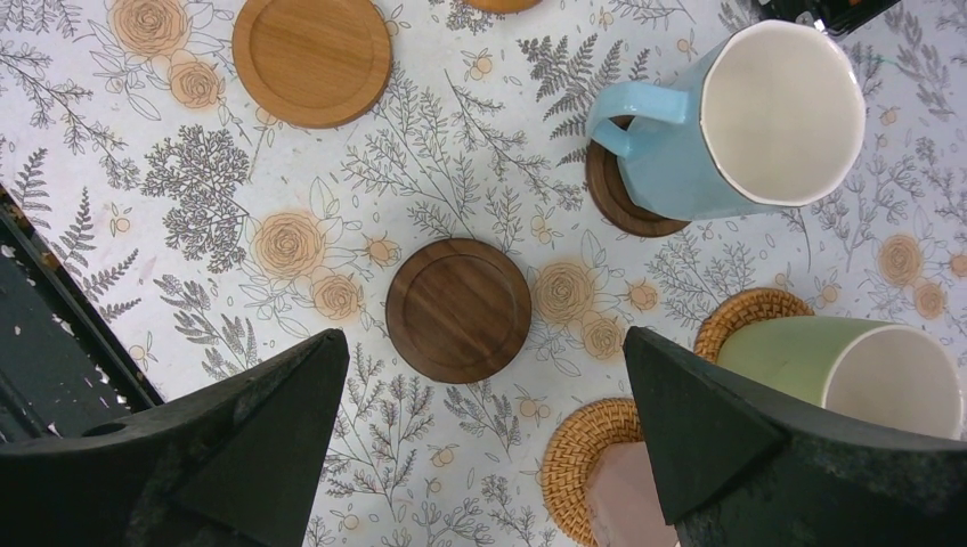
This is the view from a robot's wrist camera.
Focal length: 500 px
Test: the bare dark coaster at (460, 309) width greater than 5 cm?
yes
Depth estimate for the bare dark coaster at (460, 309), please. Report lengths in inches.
12.0 in
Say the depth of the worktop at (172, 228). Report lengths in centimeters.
28.2 cm
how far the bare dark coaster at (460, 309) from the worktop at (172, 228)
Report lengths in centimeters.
17.3 cm
